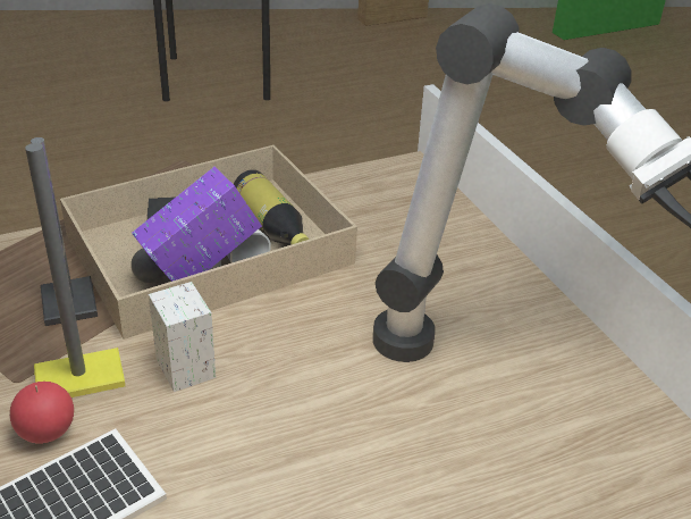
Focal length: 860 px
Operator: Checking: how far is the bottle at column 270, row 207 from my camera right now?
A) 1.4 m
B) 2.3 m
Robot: A)
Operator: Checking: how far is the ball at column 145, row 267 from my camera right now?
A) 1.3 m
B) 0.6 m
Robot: A)
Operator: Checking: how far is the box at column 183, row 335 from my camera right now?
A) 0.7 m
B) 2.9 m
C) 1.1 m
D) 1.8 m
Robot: C)
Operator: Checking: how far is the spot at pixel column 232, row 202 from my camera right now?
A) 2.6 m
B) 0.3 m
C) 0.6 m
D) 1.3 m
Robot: D)
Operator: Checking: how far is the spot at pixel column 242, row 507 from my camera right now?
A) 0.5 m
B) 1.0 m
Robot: B)
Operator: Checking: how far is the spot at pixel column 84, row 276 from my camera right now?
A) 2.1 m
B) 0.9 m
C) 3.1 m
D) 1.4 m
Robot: D)
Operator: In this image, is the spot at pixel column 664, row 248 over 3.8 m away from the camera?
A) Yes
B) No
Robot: B)
